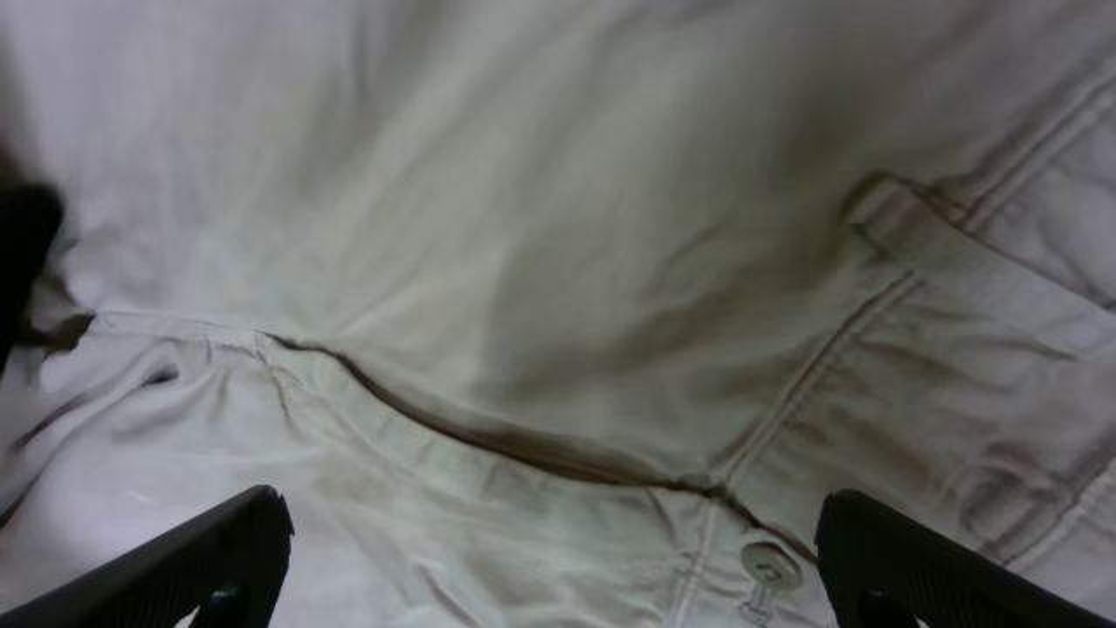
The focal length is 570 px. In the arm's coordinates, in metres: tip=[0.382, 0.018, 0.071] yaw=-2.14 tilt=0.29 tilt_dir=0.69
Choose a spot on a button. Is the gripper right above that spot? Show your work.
Button: at (764, 562)
Where the gripper would land: (628, 346)
Gap right in the image ≈ 0.045 m
Gap up in the image ≈ -0.064 m
Image right, in the arm's axes = (cos(yaw), sin(yaw)) = (cos(-2.14), sin(-2.14)) = (-0.539, -0.842)
Image up, in the arm's axes = (-sin(yaw), cos(yaw)) = (0.842, -0.539)
Move = gap right * image right + gap up * image up = 0.045 * (-0.539, -0.842) + (-0.064) * (0.842, -0.539) = (-0.078, -0.003) m
Goal = tip + move = (0.382, 0.018) + (-0.078, -0.003) = (0.304, 0.015) m
Length of the move = sqrt((-0.078)^2 + (-0.003)^2) = 0.078 m
Lined up (within 0.02 m)? 0.078 >= 0.02, so no
